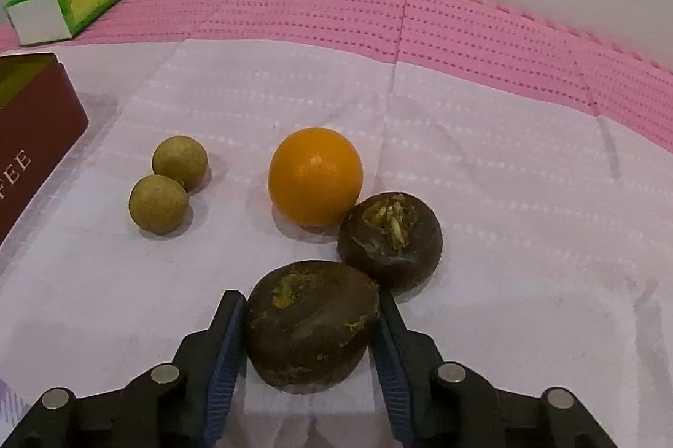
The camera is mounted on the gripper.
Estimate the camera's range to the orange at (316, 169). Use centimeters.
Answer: approx. 12.9 centimeters
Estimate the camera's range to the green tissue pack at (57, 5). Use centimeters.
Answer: approx. 26.8 centimeters
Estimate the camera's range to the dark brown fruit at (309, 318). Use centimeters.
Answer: approx. 9.4 centimeters
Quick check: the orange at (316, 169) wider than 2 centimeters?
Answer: yes
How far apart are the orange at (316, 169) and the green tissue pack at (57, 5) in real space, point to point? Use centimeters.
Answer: approx. 33.2 centimeters
